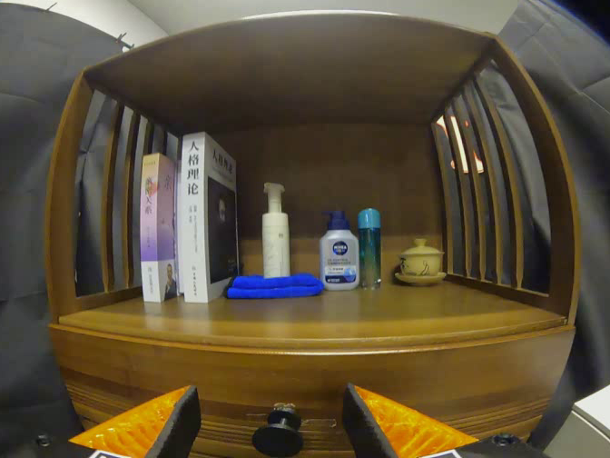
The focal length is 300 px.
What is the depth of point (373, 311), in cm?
30.6
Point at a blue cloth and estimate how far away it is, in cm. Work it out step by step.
Position in the image: (296, 285)
Edge pixels: (228, 288), (321, 284)
Span in the image = sqrt((321 - 228)**2 + (288 - 284)**2) = 93 px
Actual span ~ 13.0 cm
Depth = focal length * actual span / span in the image = 300 * 13.0 / 93 = 41.9 cm
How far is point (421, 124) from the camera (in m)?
0.488
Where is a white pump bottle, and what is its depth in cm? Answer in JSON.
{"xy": [276, 233], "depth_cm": 45.8}
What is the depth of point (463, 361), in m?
0.196
